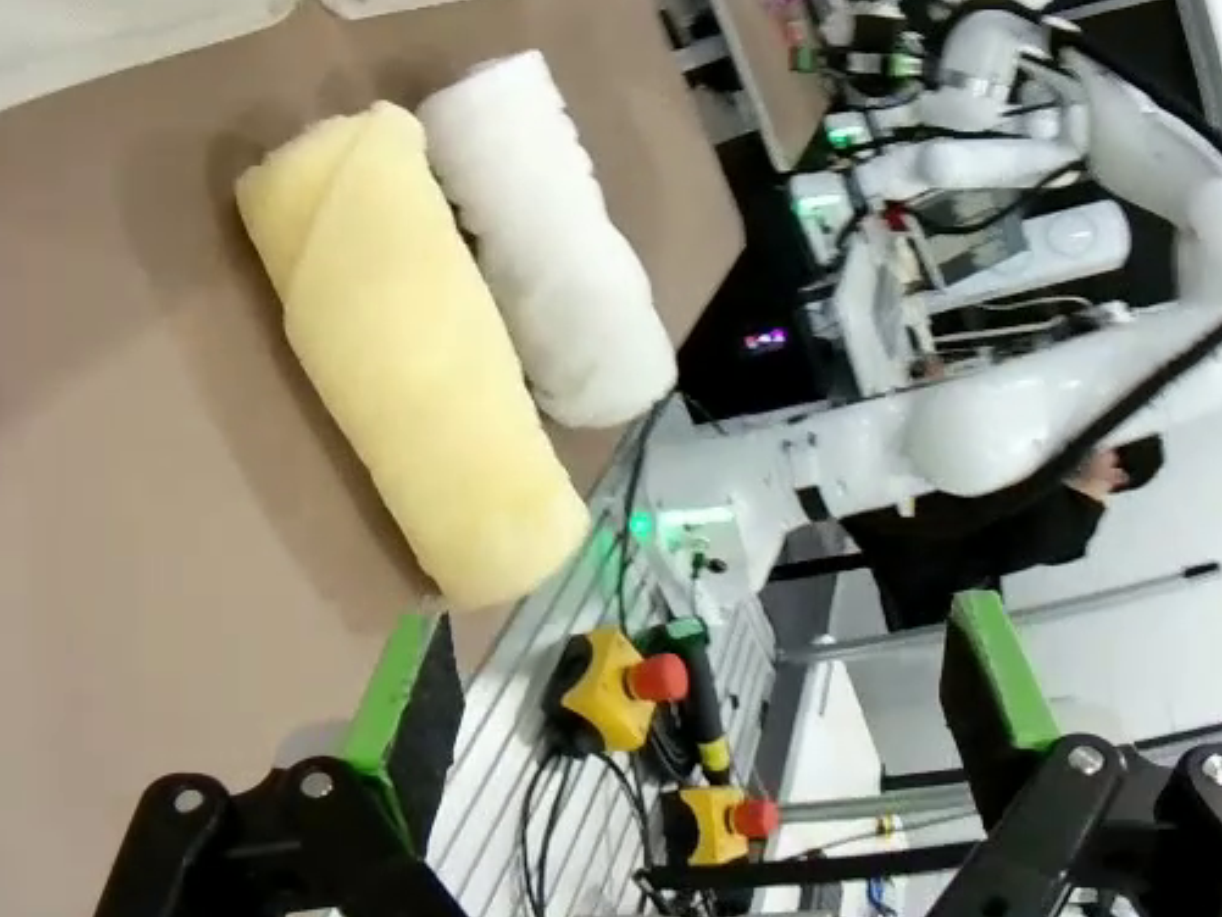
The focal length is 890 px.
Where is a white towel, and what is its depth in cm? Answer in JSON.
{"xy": [547, 242], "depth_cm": 45.9}
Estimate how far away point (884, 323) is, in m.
2.40
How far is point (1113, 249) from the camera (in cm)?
401.6
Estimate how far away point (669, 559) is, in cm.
89.7
